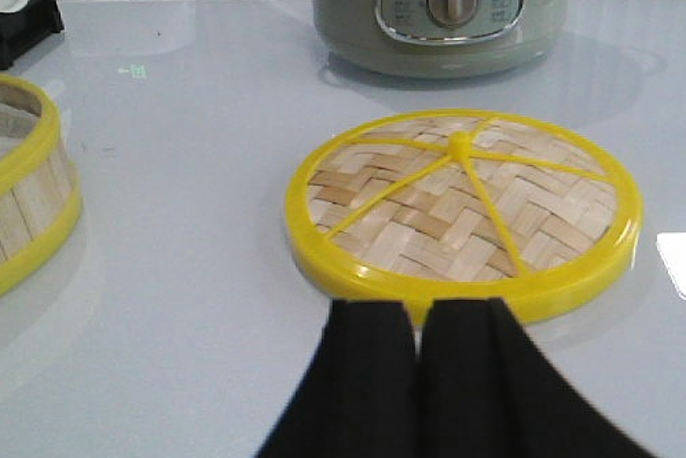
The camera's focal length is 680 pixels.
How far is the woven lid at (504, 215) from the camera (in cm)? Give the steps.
Physical size ≈ 21.0 cm
Edges: (288, 218), (641, 214)
Size in the image = √((641 − 288)² + (218 − 214)²) = 353 px
Distance from the camera = focal length × physical size / size in the image = 680 × 21.0 / 353 = 40.5 cm
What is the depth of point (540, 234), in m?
0.375
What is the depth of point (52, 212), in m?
0.412
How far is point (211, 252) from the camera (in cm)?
41.0
